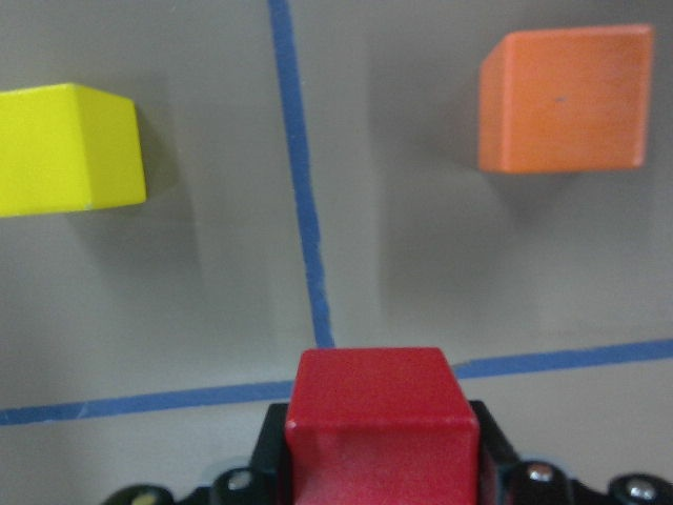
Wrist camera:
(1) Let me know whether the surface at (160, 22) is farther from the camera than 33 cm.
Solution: No.
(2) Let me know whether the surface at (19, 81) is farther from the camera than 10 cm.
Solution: Yes.
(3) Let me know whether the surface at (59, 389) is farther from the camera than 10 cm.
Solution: Yes.
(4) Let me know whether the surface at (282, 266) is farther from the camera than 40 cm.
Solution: No.
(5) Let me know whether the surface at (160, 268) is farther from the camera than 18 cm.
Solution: Yes.
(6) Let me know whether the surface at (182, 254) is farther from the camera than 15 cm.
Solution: Yes.
